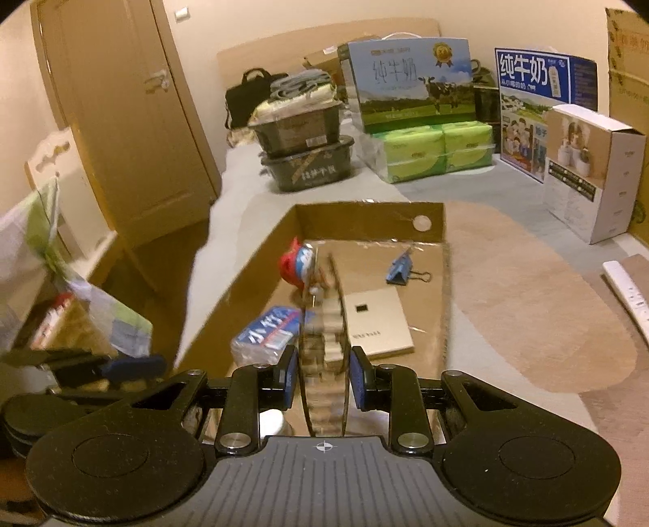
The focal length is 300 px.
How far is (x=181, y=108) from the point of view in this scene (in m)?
1.39

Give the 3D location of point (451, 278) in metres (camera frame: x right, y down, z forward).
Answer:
(0.156, -0.002, 0.346)

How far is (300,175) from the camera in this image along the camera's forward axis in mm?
618

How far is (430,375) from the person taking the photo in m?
0.25

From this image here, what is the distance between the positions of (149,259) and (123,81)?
44.93 inches

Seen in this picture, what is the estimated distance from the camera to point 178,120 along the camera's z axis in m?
1.43

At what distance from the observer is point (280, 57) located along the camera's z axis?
4.193 ft

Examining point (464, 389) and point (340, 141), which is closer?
point (464, 389)

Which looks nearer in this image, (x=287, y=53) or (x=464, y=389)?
(x=464, y=389)

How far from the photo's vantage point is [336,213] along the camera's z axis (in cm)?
42.0

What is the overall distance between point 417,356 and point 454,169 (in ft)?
1.53

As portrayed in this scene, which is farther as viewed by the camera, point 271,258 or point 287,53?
point 287,53

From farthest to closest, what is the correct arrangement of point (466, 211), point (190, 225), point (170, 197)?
point (190, 225)
point (170, 197)
point (466, 211)

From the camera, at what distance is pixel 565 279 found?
294 mm

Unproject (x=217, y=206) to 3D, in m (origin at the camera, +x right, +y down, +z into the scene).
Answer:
(-0.259, -0.179, 0.697)

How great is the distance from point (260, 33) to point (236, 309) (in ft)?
5.43

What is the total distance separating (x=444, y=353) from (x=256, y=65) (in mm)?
1651

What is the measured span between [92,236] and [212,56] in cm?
114.5

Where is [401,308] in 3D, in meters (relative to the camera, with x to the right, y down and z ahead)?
(0.082, 0.030, 0.311)

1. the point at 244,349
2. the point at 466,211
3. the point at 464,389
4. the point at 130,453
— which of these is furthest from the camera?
the point at 466,211

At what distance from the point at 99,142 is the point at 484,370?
213.2cm

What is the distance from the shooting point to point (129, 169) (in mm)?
1536

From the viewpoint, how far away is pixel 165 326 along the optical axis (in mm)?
1150
